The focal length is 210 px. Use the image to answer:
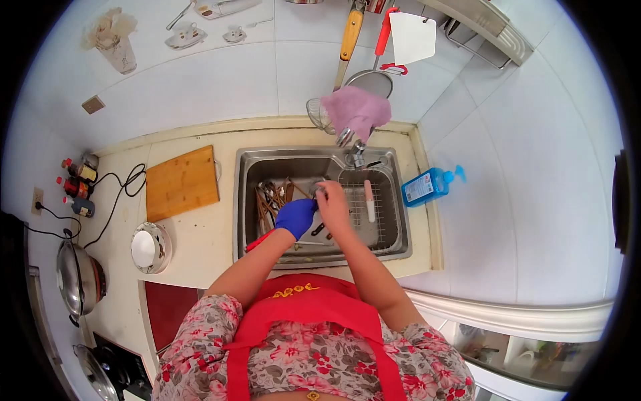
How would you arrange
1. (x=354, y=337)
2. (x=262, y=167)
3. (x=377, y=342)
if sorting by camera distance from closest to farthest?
(x=377, y=342), (x=354, y=337), (x=262, y=167)

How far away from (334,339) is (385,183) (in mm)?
663

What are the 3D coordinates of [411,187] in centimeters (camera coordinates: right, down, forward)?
(33.9, -5.3, 66.6)

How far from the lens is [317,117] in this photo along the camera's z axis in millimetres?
511

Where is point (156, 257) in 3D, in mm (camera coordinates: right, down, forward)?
(-556, 192, 548)

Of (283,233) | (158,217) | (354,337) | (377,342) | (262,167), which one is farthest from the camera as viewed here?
(262,167)

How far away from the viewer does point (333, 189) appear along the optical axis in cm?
47.7

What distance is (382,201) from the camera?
798mm

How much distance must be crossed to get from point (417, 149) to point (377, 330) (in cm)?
74.9

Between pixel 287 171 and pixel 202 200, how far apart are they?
15.51 inches

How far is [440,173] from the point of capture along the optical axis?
56.1cm

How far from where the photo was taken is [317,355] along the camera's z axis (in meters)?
0.20

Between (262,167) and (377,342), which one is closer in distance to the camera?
(377,342)

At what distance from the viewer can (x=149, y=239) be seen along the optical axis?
0.51m

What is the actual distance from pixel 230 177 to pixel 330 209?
411 mm

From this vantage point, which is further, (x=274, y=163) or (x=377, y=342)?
(x=274, y=163)

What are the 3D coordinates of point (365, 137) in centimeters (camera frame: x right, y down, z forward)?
(10.1, -13.1, 39.3)

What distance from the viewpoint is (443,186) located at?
0.56 m

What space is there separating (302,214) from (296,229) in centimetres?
3.8

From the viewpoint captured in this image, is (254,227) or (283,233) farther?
(254,227)

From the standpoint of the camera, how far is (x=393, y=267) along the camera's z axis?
26.79 inches

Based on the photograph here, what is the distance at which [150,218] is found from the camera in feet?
1.92

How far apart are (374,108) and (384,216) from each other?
1.658ft
